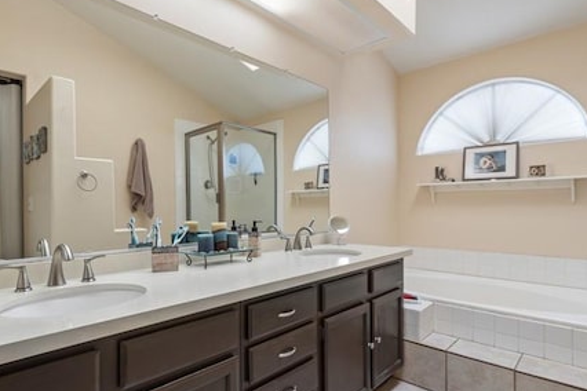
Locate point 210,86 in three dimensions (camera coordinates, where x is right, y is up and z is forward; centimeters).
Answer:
(-48, 61, 186)

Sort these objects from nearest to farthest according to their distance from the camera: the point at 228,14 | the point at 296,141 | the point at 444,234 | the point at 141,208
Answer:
the point at 141,208
the point at 228,14
the point at 296,141
the point at 444,234

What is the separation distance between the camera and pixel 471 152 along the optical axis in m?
3.33

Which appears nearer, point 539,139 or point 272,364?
point 272,364

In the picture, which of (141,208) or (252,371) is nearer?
(252,371)

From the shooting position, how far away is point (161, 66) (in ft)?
5.36

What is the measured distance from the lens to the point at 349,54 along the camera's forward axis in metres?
2.77

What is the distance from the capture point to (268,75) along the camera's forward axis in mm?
2230

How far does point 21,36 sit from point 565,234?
3701mm

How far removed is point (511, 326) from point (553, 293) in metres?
0.80

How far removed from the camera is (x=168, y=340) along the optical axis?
0.93 meters

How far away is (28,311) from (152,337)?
1.54 ft

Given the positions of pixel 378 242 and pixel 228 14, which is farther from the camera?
pixel 378 242

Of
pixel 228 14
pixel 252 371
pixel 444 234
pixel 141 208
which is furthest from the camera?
pixel 444 234

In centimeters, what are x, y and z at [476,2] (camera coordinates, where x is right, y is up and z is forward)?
(130, 143, 283)

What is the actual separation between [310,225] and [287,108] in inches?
33.9

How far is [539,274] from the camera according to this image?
3052mm

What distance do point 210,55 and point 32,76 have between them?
92 cm

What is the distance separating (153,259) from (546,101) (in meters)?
3.31

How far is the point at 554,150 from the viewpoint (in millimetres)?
3057

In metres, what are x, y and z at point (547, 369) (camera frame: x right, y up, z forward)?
(1.34, -0.95, 2.06)

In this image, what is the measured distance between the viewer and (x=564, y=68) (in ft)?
9.99

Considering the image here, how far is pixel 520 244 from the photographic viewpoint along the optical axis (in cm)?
315
